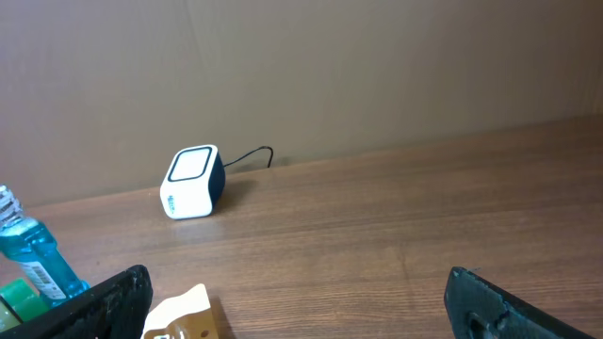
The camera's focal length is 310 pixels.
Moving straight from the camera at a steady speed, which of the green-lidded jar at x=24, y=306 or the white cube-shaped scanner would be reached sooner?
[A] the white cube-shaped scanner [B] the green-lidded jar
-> [B] the green-lidded jar
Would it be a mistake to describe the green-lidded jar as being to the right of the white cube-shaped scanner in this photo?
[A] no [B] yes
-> [B] yes
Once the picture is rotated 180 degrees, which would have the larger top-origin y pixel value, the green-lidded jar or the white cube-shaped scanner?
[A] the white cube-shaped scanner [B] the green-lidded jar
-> [A] the white cube-shaped scanner
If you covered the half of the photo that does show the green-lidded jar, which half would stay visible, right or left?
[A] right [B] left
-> [A] right
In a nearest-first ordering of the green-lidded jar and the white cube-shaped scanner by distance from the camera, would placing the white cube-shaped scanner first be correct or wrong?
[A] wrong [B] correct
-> [A] wrong
